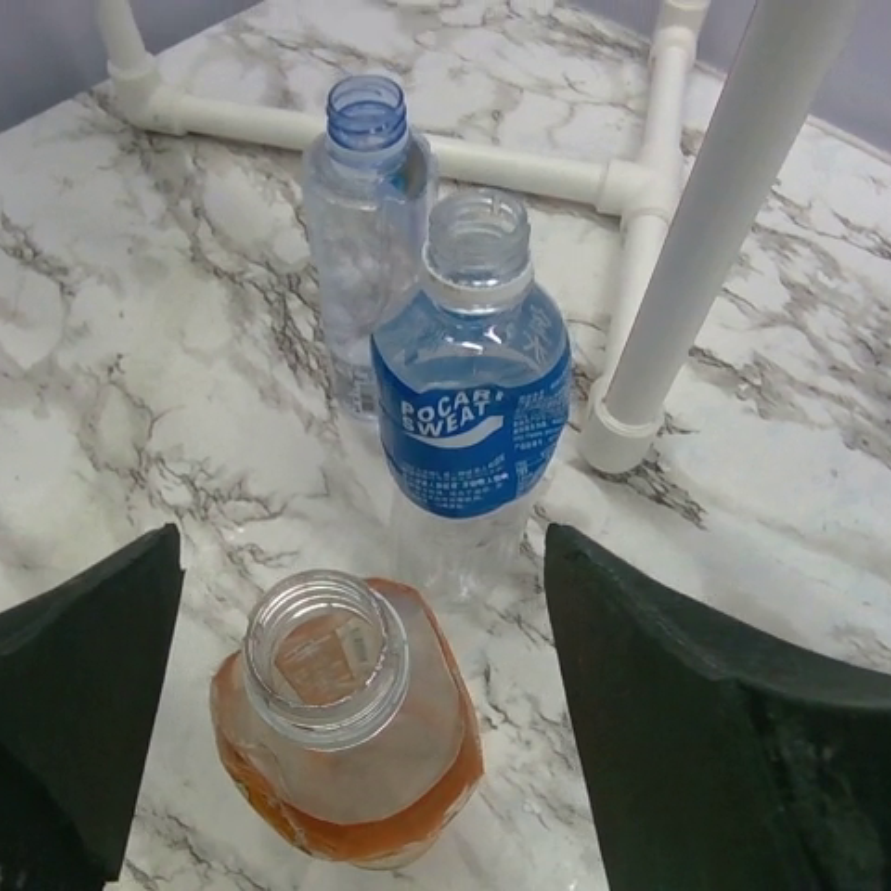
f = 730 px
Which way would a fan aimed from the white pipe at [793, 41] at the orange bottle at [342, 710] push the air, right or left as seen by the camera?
Left.

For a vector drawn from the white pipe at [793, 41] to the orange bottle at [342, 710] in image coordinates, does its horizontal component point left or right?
Left.

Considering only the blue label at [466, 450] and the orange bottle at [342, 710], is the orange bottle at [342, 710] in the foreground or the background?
The foreground.

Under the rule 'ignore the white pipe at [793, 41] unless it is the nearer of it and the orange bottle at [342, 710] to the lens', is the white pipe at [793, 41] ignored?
Yes.

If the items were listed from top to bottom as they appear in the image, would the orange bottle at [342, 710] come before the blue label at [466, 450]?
No.

